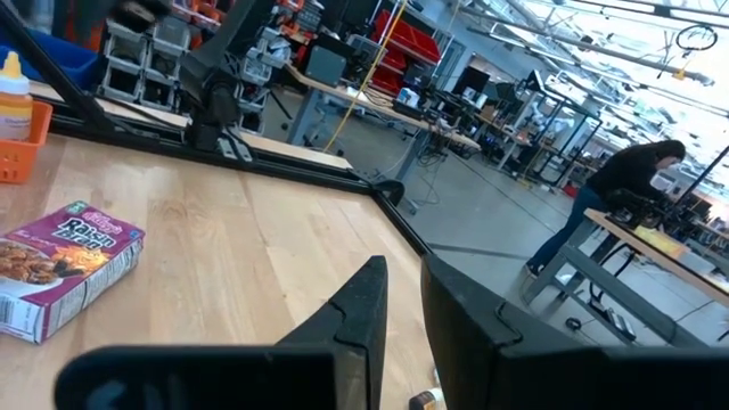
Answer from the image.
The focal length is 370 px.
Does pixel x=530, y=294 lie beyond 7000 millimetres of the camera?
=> No
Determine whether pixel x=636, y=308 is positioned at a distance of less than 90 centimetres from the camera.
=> No
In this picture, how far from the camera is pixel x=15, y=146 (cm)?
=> 36.8 centimetres
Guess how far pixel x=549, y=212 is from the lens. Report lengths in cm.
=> 472.8 centimetres
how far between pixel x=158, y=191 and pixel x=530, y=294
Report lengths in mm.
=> 2751 millimetres
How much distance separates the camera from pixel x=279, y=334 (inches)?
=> 15.0 inches
